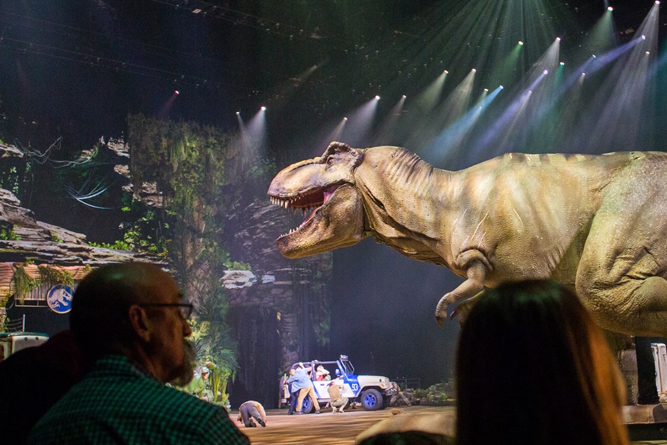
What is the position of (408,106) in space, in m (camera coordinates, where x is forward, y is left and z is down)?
(16.88, -1.63, -2.50)

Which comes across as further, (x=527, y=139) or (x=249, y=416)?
(x=527, y=139)

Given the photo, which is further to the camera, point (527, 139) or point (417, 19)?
point (527, 139)

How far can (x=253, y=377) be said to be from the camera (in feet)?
55.2

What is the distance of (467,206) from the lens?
508cm

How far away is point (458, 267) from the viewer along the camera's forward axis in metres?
5.08

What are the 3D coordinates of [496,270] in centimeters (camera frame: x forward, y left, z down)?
(491, -103, 31)

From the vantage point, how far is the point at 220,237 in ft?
55.7

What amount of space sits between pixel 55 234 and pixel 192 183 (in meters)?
2.88

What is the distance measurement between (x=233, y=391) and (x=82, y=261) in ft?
13.4

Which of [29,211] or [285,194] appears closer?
[285,194]

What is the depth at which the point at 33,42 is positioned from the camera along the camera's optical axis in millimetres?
14132

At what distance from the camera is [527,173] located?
489 centimetres

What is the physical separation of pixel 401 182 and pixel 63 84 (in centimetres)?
1128

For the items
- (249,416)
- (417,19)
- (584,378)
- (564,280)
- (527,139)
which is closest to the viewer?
(584,378)

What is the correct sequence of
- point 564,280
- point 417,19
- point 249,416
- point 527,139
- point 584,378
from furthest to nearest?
point 527,139
point 417,19
point 249,416
point 564,280
point 584,378

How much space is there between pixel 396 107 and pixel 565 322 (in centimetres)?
1610

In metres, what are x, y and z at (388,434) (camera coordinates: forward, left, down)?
(1.26, -0.09, 0.33)

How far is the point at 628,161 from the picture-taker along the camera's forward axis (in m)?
4.72

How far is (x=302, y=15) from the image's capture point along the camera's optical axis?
1332 cm

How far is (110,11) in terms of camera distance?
45.5 feet

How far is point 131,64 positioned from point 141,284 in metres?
13.9

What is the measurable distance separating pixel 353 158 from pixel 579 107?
10.8 meters
